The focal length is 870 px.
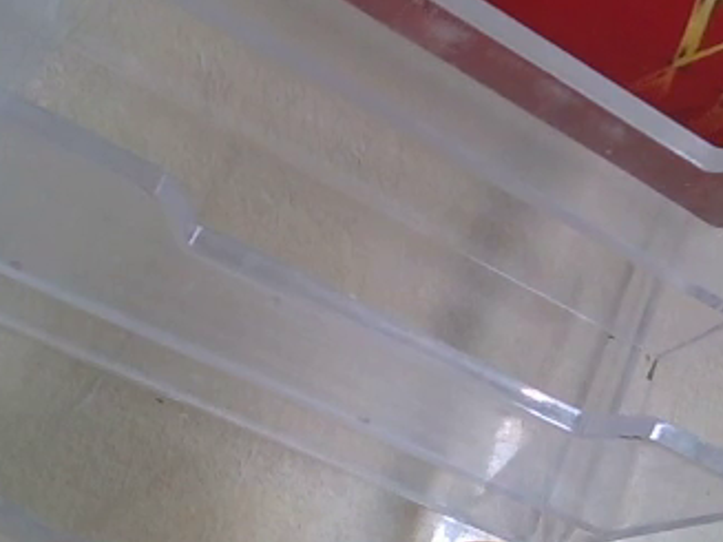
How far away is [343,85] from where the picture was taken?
0.136 metres

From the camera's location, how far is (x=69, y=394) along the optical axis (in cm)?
12.3

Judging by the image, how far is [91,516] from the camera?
0.124m

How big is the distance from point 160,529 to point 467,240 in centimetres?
6.4

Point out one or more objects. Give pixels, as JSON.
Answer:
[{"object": "clear tiered card holder", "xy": [290, 341]}]

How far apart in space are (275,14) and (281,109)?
1.5 centimetres

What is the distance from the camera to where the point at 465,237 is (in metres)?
0.140

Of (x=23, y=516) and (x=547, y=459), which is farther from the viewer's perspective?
(x=547, y=459)

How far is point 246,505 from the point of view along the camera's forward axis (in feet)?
0.423

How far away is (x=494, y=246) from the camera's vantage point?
14.1 centimetres

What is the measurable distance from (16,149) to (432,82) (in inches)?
2.48

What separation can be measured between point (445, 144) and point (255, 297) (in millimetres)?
39

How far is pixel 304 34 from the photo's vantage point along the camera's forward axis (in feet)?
0.442

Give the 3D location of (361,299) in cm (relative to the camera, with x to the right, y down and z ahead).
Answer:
(0.0, 0.4, 13.5)

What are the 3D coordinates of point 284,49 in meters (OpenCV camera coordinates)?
(-0.012, -0.034, 0.134)

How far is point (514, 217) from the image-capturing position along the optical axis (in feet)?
0.467
